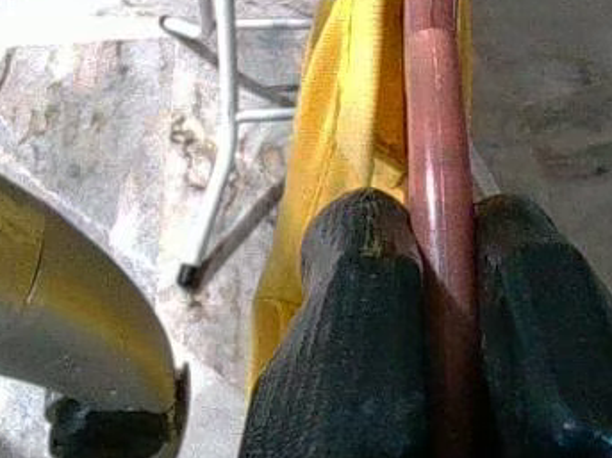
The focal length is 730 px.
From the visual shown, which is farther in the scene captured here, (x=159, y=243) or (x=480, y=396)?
(x=159, y=243)

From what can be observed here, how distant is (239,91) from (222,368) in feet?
1.695

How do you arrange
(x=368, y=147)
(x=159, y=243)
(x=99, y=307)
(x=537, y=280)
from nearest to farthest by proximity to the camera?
(x=537, y=280) → (x=368, y=147) → (x=99, y=307) → (x=159, y=243)

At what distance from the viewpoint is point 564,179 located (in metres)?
1.096

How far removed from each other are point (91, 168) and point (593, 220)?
2.521 ft

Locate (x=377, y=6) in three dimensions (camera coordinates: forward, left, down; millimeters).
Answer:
(106, -11, -33)

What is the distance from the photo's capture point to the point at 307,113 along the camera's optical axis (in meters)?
0.132

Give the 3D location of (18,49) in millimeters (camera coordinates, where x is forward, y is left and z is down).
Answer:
(1323, 505, -320)

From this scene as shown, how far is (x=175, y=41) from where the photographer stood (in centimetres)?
133.1

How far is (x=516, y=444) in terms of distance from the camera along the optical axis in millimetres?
61

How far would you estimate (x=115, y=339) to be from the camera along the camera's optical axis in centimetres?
42.2

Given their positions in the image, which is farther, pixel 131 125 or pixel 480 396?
pixel 131 125

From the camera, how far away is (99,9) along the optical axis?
4.580ft

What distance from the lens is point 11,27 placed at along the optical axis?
1.364m

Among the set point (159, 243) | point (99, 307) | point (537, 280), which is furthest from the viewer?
point (159, 243)

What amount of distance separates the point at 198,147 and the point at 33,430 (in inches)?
19.11

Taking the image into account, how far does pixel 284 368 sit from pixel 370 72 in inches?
2.29

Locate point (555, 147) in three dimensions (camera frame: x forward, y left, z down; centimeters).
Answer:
(113.9, -41.0, -13.5)

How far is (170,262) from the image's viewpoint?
1024 millimetres

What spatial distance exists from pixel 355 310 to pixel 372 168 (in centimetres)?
5.1

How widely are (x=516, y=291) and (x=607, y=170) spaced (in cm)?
114.1

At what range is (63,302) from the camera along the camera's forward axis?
384mm

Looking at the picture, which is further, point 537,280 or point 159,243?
point 159,243
